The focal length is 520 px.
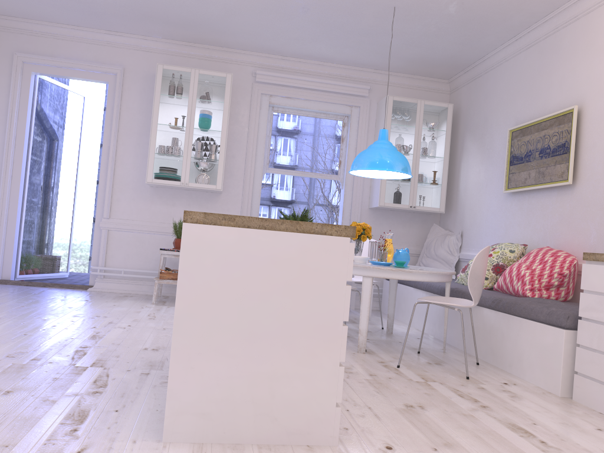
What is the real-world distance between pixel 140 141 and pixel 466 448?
5.02 metres

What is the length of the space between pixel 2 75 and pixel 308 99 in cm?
344

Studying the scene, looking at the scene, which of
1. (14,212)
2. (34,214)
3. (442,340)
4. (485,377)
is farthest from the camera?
(34,214)

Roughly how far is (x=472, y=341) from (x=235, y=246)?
275cm

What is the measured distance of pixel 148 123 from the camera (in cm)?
603

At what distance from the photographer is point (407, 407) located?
257cm

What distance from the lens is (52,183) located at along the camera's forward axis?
6439 millimetres

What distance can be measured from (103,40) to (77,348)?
4.09 metres

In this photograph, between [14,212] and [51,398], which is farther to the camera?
[14,212]

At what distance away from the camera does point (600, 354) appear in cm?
281

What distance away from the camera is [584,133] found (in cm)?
411

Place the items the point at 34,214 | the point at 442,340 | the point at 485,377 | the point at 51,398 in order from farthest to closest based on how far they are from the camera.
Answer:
the point at 34,214
the point at 442,340
the point at 485,377
the point at 51,398

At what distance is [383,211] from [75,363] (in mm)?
4379

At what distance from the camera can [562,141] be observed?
4.27 meters

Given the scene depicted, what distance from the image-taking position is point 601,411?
2.76 metres

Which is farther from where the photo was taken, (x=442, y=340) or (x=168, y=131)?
(x=168, y=131)

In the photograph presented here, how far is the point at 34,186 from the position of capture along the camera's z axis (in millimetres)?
6169

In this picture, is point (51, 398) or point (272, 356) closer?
point (272, 356)

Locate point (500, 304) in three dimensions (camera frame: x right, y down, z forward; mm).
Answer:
(1400, 547, 3690)

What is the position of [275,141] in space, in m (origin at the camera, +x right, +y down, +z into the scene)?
(-0.32, -1.05, 6.42)

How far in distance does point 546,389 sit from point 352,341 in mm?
1497

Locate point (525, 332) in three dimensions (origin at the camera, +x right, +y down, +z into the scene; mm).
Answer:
(1451, 686, 3391)

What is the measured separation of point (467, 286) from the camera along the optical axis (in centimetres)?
465
